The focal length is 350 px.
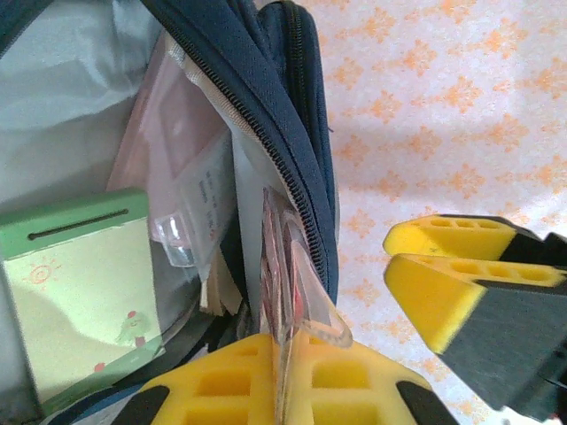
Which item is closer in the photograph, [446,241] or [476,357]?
[476,357]

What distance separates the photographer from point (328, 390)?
0.063m

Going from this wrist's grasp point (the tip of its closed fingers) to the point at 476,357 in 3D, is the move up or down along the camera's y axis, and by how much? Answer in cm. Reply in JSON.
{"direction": "down", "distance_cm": 2.1}

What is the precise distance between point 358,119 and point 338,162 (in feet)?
0.282

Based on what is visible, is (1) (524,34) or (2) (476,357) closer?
(2) (476,357)

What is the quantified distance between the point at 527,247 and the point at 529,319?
0.225 feet

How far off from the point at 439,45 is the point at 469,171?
0.212 m

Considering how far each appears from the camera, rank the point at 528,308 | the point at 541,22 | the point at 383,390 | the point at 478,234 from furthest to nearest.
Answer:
the point at 541,22
the point at 478,234
the point at 528,308
the point at 383,390

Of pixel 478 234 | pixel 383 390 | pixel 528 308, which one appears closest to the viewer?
pixel 383 390

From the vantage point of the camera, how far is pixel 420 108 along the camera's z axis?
593mm

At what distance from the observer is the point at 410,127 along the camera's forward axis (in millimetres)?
605

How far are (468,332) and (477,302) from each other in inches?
0.53

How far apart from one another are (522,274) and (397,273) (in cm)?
4.7

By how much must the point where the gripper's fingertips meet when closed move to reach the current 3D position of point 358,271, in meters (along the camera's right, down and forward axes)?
(0.156, 0.081, 0.599)

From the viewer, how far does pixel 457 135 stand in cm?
57.3

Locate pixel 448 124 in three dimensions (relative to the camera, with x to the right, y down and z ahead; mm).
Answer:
(282, -148, 577)

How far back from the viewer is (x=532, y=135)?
1.728 ft

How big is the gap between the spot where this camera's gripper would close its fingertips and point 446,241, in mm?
131

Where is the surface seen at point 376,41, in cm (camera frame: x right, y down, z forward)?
(17.0, -30.2, 60.7)

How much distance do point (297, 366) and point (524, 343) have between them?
10.7cm

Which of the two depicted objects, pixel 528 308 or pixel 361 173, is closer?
pixel 528 308

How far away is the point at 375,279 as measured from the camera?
680 millimetres

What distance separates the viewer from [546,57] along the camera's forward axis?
0.505 metres

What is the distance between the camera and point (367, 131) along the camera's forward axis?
63.9cm

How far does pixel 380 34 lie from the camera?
0.602 meters

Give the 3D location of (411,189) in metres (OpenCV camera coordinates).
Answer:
(0.236, -0.042, 0.621)

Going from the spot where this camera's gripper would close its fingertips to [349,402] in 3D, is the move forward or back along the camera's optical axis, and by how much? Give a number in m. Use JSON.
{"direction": "back", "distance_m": 0.034}
